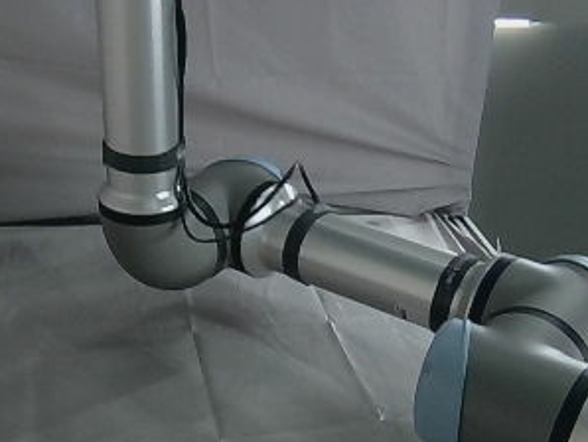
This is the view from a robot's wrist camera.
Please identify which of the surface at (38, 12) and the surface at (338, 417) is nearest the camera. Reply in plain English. Should be the surface at (338, 417).
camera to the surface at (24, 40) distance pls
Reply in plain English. 1.35 m, roughly.
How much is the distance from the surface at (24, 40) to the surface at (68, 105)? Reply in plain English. roughly 0.11 m
